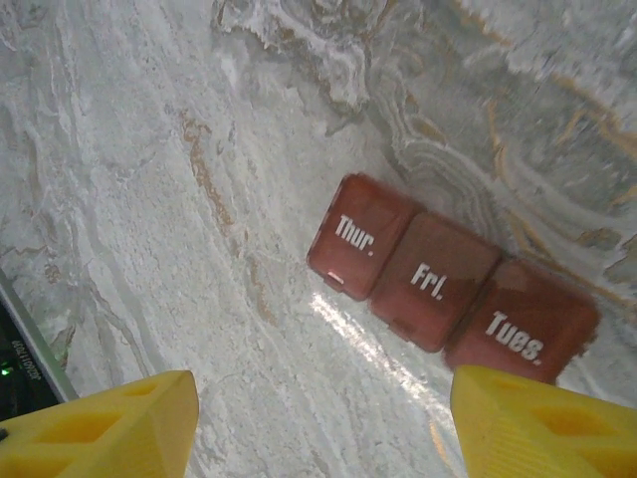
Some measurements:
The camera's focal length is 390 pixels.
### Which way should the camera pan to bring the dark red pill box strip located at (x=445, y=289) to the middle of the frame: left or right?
right

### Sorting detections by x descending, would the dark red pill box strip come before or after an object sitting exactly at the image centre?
before

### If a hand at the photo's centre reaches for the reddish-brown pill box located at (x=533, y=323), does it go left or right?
right

